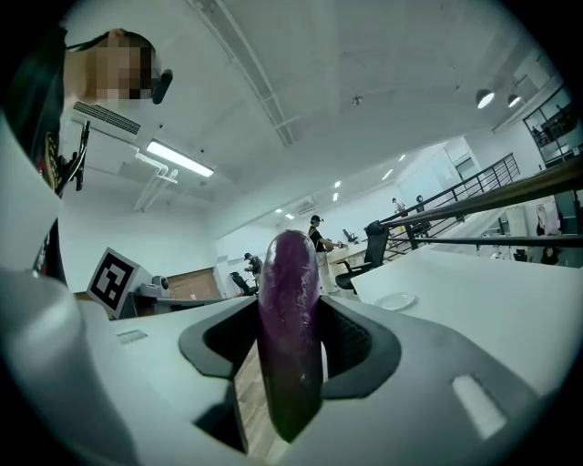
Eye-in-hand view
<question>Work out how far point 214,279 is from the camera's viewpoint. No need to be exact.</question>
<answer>That's 2.7 metres.</answer>
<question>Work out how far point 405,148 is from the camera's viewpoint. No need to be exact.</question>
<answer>That's 1.9 metres.</answer>
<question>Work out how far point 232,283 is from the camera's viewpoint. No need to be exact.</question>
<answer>That's 3.0 metres.</answer>
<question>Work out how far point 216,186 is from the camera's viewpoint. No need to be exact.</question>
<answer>That's 2.5 metres.</answer>
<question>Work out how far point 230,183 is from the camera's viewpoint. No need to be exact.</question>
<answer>That's 2.6 metres.</answer>
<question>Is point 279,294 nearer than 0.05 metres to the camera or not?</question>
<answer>No.</answer>
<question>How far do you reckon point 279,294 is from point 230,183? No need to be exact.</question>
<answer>Around 3.1 metres.</answer>
